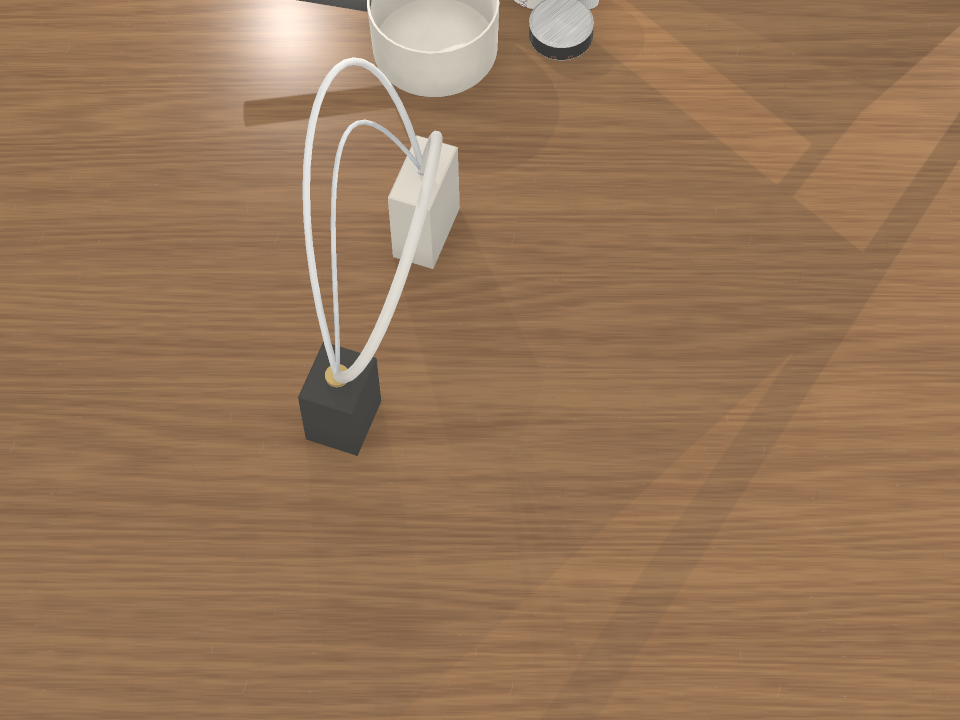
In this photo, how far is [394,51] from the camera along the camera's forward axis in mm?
2564

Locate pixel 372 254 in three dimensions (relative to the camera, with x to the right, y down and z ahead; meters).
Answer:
(-0.134, -0.131, 2.508)

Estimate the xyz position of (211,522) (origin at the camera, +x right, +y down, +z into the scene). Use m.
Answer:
(-0.311, 0.188, 2.332)

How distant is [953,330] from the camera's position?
2447mm

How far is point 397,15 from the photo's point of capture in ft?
8.81

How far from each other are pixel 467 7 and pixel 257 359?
0.59 m

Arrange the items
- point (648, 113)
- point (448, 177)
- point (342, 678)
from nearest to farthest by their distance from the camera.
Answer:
point (342, 678) → point (448, 177) → point (648, 113)

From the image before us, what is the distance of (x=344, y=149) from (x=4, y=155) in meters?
0.44

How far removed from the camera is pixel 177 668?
2.25m

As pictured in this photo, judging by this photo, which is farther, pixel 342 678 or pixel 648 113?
pixel 648 113

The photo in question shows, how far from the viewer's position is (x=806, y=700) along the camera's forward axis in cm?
222.0

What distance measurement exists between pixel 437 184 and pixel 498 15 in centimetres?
31.7

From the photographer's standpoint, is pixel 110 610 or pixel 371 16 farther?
pixel 371 16

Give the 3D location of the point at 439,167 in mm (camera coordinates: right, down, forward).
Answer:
(-48, -230, 2407)

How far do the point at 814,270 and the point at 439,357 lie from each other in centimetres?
47.8

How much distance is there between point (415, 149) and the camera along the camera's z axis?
7.774ft

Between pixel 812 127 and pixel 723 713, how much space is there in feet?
2.64

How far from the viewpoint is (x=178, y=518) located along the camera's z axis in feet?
7.66

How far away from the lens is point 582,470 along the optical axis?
92.90 inches

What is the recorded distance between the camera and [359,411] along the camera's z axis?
231.0 cm

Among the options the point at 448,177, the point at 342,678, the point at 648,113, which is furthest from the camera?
the point at 648,113

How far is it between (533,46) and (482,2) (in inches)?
3.54
